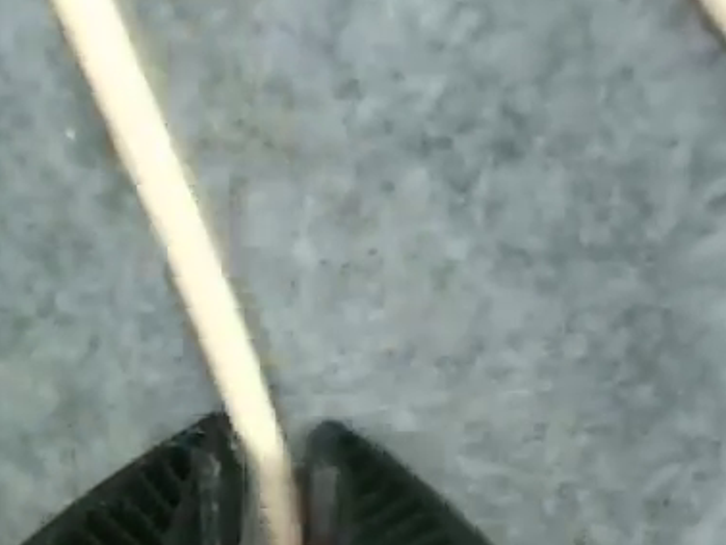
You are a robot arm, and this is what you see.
[request] Let me know the depth of the spot at pixel (434,507). [centimetres]
[reply] 11.3
[request] What depth would a depth sensor at the camera report for the wooden chopstick located at (137,135)? [centimetres]
[reply] 12.5
[request] What distance separates the wooden chopstick located at (137,135) from the spot at pixel (320,339)? [centimetres]
[reply] 4.5
[request] What's the camera's distance to the spot at pixel (692,505)? [centimetres]
[reply] 17.1
[request] Camera distance of the spot at pixel (617,141)? [centimetres]
[reply] 14.3
[request] Give me the depth of the spot at pixel (14,266). [centimetres]
[reply] 12.8
